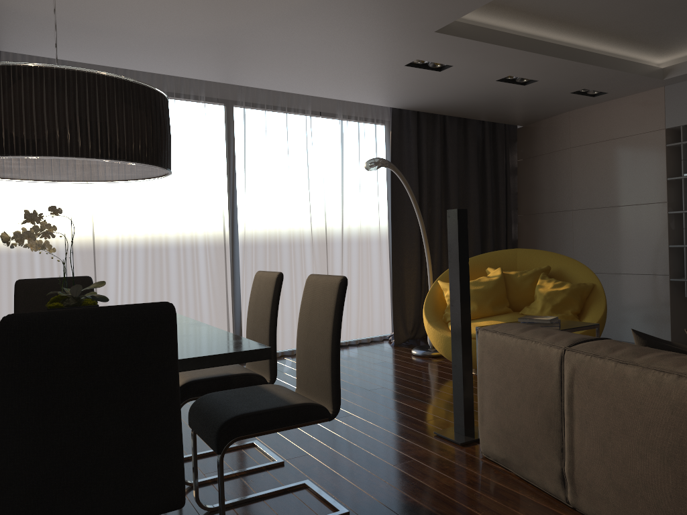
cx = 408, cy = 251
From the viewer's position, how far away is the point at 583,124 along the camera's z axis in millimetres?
6422

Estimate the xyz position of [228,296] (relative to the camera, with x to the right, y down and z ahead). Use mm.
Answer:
(-1682, 415, 5515)

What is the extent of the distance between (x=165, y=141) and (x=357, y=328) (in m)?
4.28

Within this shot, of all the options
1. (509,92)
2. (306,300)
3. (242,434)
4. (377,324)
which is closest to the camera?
(242,434)

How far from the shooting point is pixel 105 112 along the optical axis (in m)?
2.05

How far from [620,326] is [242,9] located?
468cm

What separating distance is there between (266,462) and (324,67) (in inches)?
119

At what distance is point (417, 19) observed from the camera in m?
3.73

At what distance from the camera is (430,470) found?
2.82 meters

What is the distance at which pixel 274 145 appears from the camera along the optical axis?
5.86 meters

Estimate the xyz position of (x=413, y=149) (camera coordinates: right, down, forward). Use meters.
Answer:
(0.06, -1.11, 6.41)

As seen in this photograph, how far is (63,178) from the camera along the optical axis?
8.34 feet

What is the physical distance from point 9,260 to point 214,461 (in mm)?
2631

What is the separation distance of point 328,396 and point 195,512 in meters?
0.75

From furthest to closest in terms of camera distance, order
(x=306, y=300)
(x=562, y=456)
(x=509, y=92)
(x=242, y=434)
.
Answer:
(x=509, y=92)
(x=306, y=300)
(x=562, y=456)
(x=242, y=434)

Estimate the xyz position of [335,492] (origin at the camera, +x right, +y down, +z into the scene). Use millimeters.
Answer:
(-325, 1064, 2606)

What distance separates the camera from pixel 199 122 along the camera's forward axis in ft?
17.4

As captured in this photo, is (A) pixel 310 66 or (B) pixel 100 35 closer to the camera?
(B) pixel 100 35

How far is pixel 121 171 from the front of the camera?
2.39m

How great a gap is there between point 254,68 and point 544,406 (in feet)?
11.5

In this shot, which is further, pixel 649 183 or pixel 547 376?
pixel 649 183

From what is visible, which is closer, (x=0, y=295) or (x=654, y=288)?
(x=0, y=295)

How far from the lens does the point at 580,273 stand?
5.10 metres
